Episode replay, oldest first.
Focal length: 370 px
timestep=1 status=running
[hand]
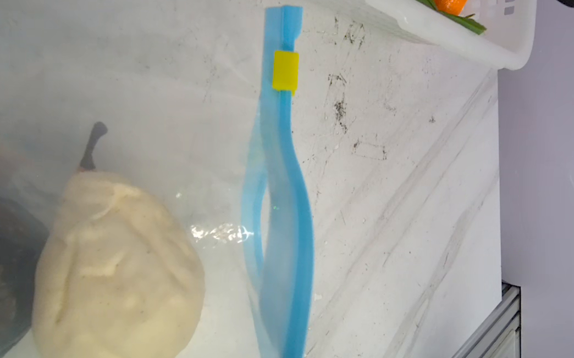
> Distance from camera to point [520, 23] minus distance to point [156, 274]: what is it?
168 mm
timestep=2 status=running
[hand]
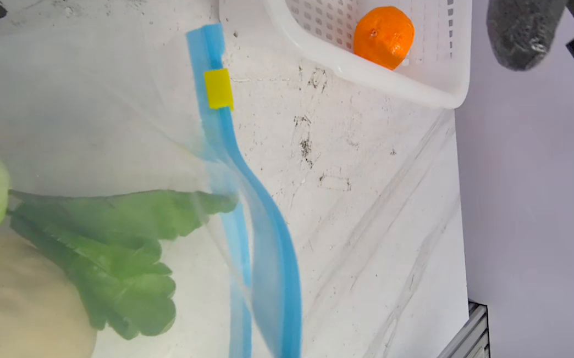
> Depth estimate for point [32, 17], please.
212 mm
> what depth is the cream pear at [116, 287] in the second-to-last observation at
141 mm
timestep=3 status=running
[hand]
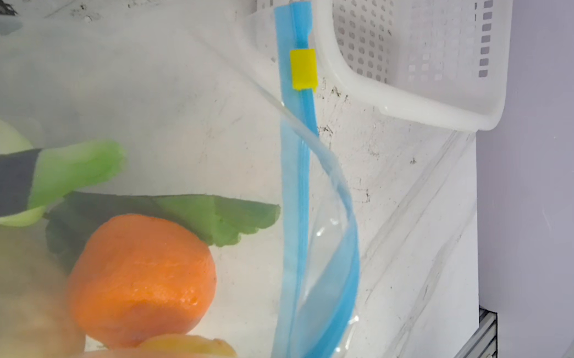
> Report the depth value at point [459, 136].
532 mm
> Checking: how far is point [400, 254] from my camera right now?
440 mm
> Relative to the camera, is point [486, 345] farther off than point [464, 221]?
yes
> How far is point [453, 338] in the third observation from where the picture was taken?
558 mm
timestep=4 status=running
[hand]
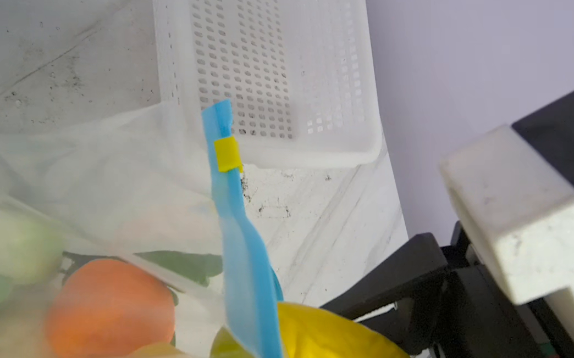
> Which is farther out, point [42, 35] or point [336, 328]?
point [42, 35]
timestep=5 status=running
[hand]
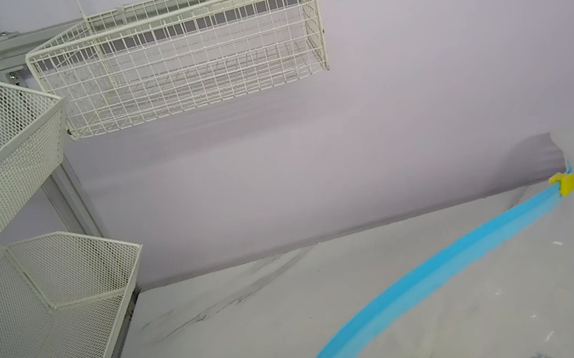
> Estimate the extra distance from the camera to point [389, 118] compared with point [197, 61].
84 mm
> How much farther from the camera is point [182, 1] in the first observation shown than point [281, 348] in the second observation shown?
137 mm
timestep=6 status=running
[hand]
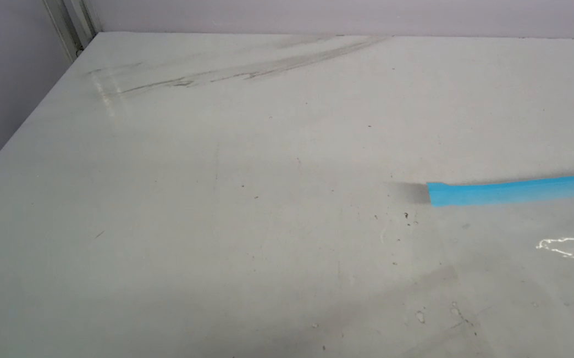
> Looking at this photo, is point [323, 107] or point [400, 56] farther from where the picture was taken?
point [400, 56]
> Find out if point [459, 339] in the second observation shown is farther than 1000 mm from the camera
no
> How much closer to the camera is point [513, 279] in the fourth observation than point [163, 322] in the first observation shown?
65 mm
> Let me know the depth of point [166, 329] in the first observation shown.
150 mm
